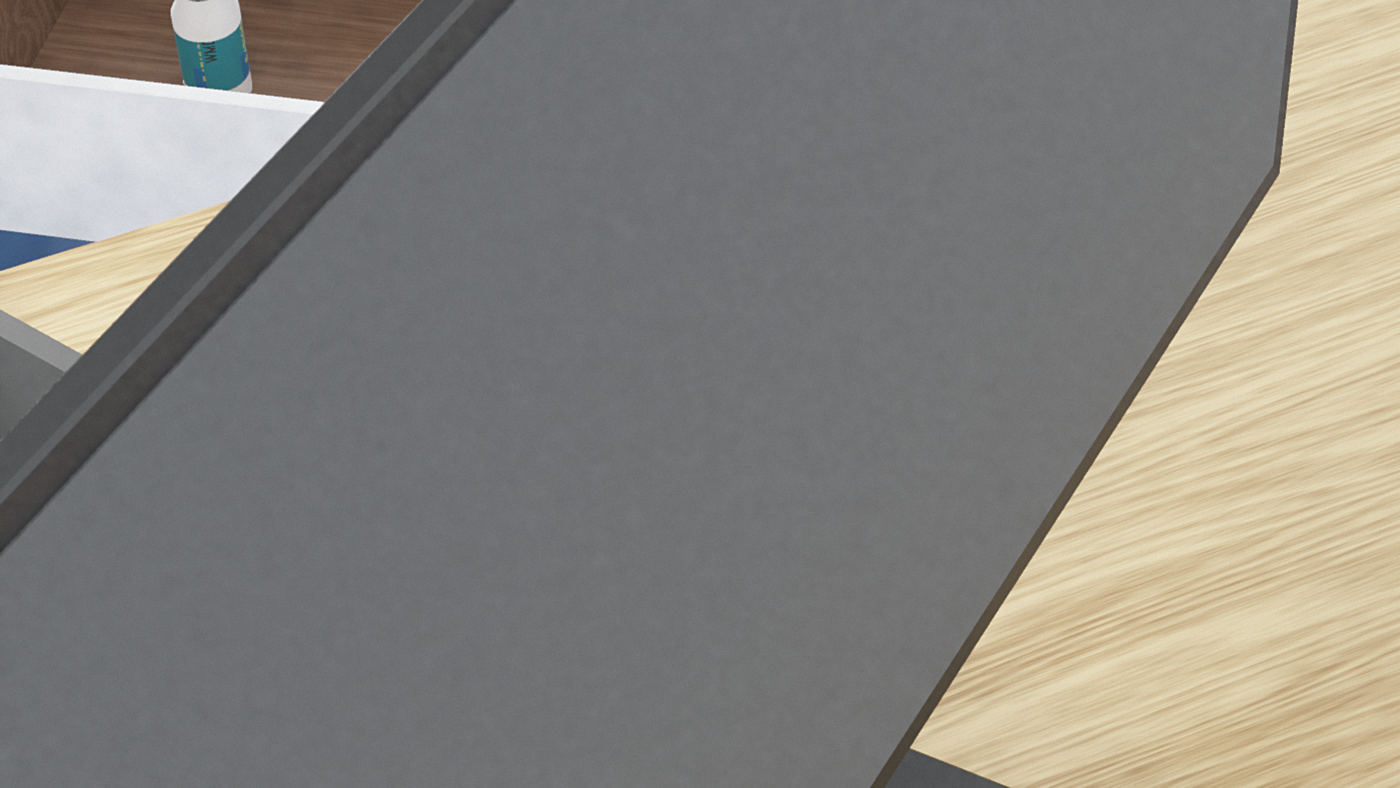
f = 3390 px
**Question:** Who is nearer to the camera, pixel (1184, 299) or pixel (598, 299)?
(A) pixel (598, 299)
(B) pixel (1184, 299)
**Answer:** (A) pixel (598, 299)

**Question:** Who is nearer to the camera, pixel (978, 785) or pixel (734, 13)?
(A) pixel (734, 13)
(B) pixel (978, 785)
**Answer:** (A) pixel (734, 13)

**Question:** Who is nearer to the camera, pixel (1115, 457) or pixel (734, 71)?
(A) pixel (734, 71)
(B) pixel (1115, 457)
**Answer:** (A) pixel (734, 71)

**Question:** What's the distance from my viewpoint to pixel (1242, 244)?
(A) 1230 mm
(B) 573 mm
**Answer:** (A) 1230 mm

**Question:** Estimate the distance that separates pixel (978, 785) and pixel (734, 71).
(A) 424 mm
(B) 228 mm
**Answer:** (A) 424 mm

**Question:** Estimate how far pixel (734, 13) lies from pixel (1242, 244) in the physical scene.
(A) 1092 mm
(B) 1988 mm
(C) 330 mm
(D) 600 mm
**Answer:** (D) 600 mm

